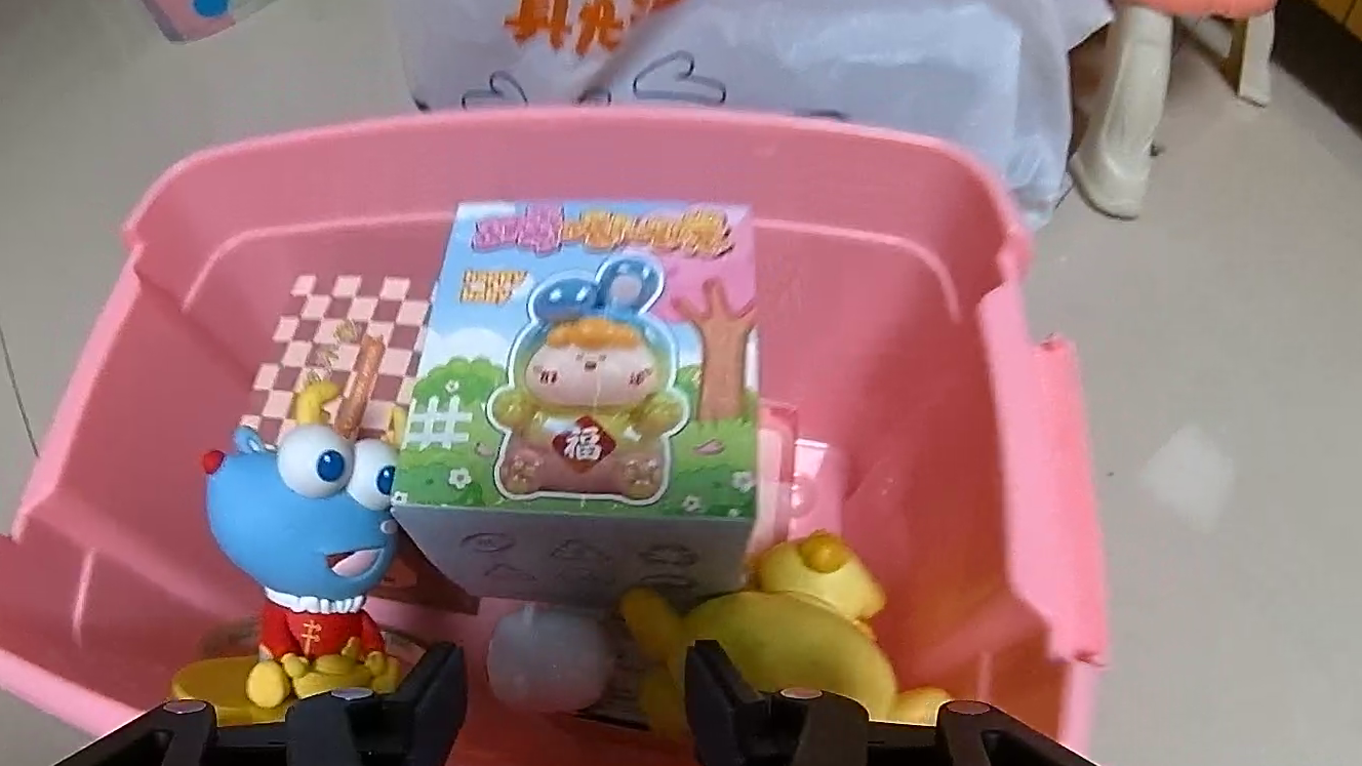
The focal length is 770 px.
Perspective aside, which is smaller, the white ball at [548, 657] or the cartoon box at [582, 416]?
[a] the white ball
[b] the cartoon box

[a] the white ball

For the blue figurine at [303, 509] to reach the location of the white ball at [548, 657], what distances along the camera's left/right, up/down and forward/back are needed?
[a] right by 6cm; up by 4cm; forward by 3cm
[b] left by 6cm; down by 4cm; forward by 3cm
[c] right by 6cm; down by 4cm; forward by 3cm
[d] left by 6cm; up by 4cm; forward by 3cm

[c] right by 6cm; down by 4cm; forward by 3cm

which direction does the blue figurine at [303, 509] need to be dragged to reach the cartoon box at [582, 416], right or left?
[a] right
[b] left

[a] right

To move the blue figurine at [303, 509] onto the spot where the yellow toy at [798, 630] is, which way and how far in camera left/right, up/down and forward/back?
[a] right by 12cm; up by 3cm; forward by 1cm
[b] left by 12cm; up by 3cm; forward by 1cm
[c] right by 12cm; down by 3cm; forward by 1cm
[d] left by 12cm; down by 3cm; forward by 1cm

[c] right by 12cm; down by 3cm; forward by 1cm

